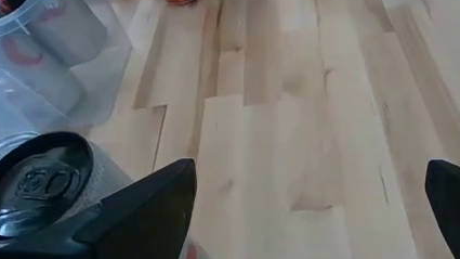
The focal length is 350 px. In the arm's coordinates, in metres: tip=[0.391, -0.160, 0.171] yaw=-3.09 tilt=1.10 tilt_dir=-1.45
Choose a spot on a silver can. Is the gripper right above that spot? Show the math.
Silver can: at (67, 28)
Going straight down, the gripper lands: below the image
Error right in the image ≈ -0.248 m
Error up in the image ≈ 0.253 m
Image right, in the arm's axes = (cos(yaw), sin(yaw)) = (cos(-3.09), sin(-3.09)) = (-0.999, -0.052)
Image up, in the arm's axes = (-sin(yaw), cos(yaw)) = (0.052, -0.999)
Move = error right × image right + error up × image up = -0.248 × (-0.999, -0.052) + 0.253 × (0.052, -0.999) = (0.261, -0.240) m
Goal = tip + move = (0.391, -0.160) + (0.261, -0.240) = (0.652, -0.400) m
Length of the move = √(0.261² + (-0.240)²) = 0.355 m
Lined up (within 0.02 m)? 0.355 ≥ 0.02, so no
